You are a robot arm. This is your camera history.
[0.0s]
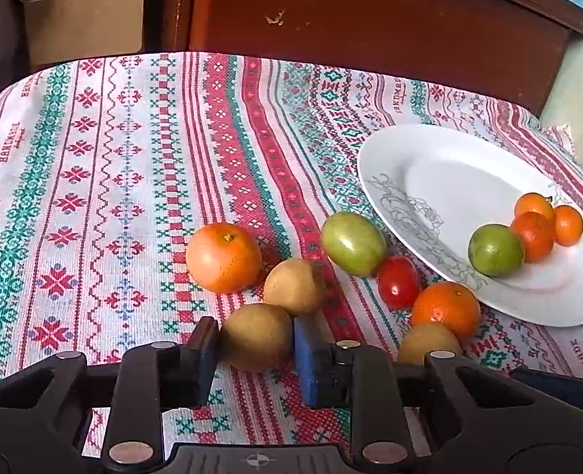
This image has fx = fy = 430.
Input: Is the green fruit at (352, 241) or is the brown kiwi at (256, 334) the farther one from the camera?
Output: The more distant is the green fruit.
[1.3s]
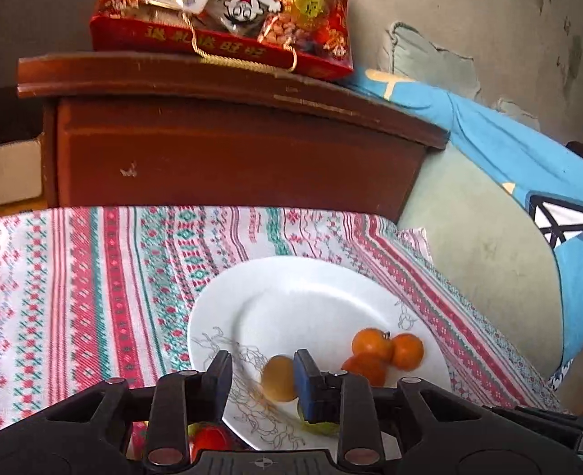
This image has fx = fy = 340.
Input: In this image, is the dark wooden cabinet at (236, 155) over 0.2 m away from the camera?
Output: Yes.
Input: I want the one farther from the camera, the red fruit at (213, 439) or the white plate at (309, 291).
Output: The farther one is the white plate.
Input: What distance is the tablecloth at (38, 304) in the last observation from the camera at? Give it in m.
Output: I'd estimate 0.193 m.
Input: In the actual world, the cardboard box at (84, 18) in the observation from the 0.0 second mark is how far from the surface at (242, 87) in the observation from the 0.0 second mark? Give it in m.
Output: Estimated: 0.197 m.
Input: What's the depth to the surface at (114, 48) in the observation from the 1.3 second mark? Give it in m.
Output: 0.377 m or so.
